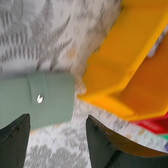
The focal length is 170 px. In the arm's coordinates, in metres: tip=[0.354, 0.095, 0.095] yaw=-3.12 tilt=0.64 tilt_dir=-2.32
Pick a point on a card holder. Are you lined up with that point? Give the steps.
Card holder: pixel (33, 100)
Spot straight below the gripper: (30, 89)
Offset right in the image ≈ 0.003 m
Offset up in the image ≈ -0.015 m
Image right, in the arm's axes = (cos(yaw), sin(yaw)) = (cos(-3.12), sin(-3.12)) = (-1.000, -0.022)
Image up, in the arm's axes = (-sin(yaw), cos(yaw)) = (0.022, -1.000)
Move = offset right × image right + offset up × image up = 0.003 × (-1.000, -0.022) + (-0.015) × (0.022, -1.000) = (-0.003, 0.015) m
New position = tip + move = (0.354, 0.095) + (-0.003, 0.015) = (0.351, 0.110) m
Distance to move = √((-0.003)² + 0.015²) = 0.015 m
Lined up (within 0.02 m)? 0.015 < 0.02, so yes
